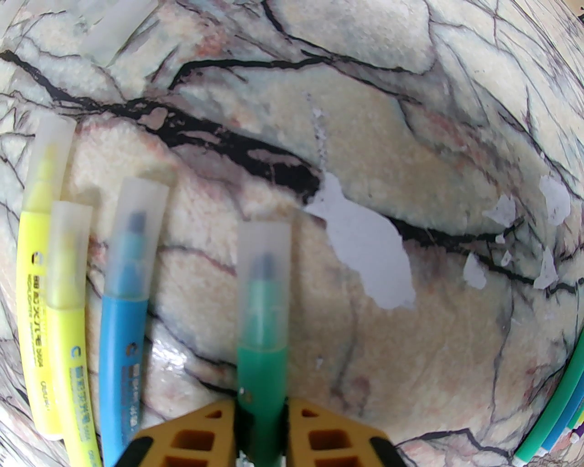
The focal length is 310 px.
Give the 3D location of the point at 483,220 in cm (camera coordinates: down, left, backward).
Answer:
(-0.6, -8.4, -9.3)

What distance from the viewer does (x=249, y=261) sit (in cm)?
8.6

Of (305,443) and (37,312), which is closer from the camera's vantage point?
(305,443)

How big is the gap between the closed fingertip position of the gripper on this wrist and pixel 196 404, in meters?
0.028

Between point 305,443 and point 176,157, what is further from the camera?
point 176,157

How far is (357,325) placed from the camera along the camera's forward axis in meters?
0.094

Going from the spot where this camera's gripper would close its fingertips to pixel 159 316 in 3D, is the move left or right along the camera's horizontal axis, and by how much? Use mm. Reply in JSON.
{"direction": "left", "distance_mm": 36}

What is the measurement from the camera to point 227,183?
0.094 metres

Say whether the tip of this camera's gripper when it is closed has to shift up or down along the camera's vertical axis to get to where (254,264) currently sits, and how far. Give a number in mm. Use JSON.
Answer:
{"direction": "up", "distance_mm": 41}

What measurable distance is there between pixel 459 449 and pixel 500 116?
0.512ft

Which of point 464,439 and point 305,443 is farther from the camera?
point 464,439

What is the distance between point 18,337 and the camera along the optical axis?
0.311 ft

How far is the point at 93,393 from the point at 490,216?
0.557 ft

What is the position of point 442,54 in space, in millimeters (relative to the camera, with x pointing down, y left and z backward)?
(-77, -77, -94)

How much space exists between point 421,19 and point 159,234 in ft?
0.463

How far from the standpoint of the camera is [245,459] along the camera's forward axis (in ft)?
0.264

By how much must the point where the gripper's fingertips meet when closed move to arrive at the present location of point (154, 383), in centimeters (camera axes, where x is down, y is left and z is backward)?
(0.3, 4.0, -0.4)

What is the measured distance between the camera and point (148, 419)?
0.094 meters

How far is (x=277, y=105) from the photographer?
94 mm

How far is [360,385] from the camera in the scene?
0.093 metres

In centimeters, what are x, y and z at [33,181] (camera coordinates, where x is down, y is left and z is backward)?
(-2.0, 8.1, -8.3)

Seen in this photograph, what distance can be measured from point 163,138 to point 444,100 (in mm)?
105

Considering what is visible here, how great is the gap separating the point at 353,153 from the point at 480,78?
8.0cm

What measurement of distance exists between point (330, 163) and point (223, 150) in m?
0.034

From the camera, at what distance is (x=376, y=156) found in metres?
0.094
